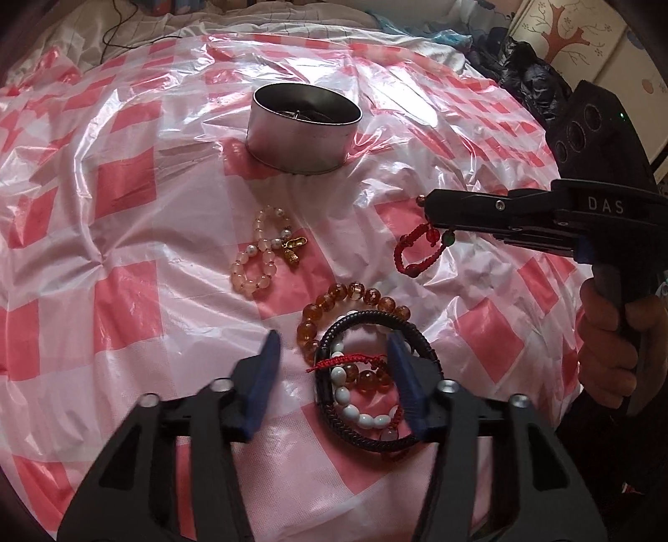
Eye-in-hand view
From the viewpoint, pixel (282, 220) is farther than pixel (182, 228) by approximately 0.030 meters.
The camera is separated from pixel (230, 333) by 0.129 meters.
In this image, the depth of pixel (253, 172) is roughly 0.188 meters.
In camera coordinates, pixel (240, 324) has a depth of 0.135 meters.
